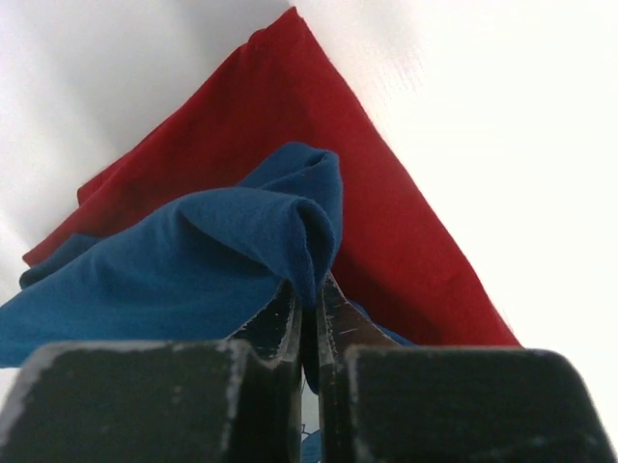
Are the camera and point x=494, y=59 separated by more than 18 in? No
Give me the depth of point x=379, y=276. 215 mm
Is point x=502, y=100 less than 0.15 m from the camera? No
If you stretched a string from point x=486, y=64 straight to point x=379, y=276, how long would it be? 125 mm
